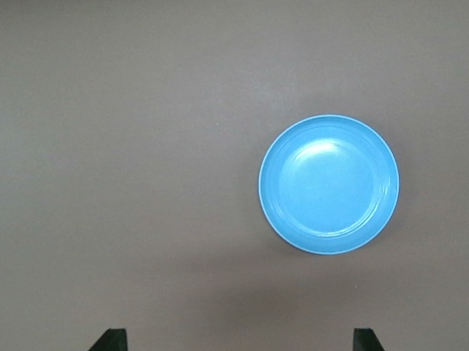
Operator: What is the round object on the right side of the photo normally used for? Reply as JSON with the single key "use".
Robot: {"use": "serving or holding food"}
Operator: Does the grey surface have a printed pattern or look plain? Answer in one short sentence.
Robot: The grey surface looks plain, with no printed pattern.
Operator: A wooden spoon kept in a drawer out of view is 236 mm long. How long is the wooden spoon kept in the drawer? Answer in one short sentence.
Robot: The wooden spoon is 236 mm long.
Operator: Camera distance of the blue plate @ (x=329, y=184)?
Robot: 555 mm
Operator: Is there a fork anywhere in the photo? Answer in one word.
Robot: No
Operator: Across, is the blue plate @ (x=329, y=184) bigger than 400 mm? Answer yes or no.
Robot: no
